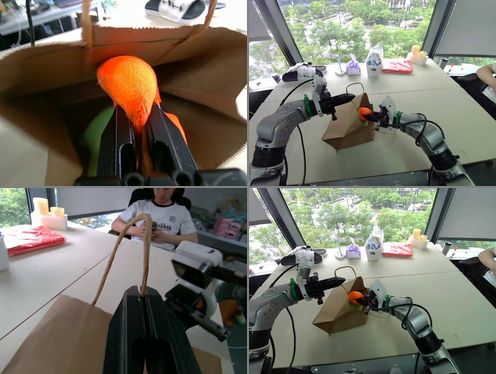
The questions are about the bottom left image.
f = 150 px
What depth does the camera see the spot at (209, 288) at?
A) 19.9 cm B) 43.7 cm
A

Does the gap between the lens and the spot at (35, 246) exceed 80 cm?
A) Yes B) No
B

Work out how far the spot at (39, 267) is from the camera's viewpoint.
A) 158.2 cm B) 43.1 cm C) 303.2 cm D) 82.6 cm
B

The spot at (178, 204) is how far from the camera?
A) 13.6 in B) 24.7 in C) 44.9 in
C

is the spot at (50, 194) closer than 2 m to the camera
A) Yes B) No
A

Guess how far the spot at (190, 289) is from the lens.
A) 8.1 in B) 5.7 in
A

